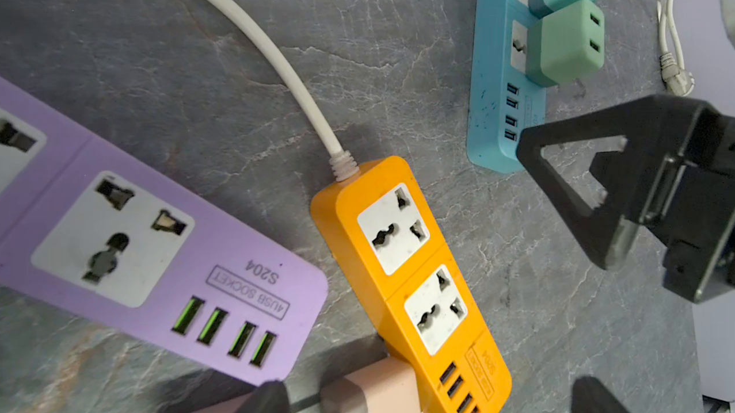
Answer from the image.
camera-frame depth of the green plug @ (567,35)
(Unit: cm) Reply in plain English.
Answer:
Approximately 25.5cm.
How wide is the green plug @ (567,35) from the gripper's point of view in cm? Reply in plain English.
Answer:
It measures about 5.0cm.
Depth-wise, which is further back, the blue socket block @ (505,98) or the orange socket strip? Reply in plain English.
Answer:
I'd go with the blue socket block.
